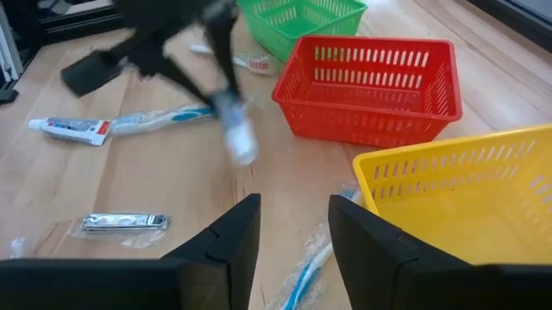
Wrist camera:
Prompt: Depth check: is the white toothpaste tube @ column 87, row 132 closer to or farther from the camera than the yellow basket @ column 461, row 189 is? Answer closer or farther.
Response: Farther

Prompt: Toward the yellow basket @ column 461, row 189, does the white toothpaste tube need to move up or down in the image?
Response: Down

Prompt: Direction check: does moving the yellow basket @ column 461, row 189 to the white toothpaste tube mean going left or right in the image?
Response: Left

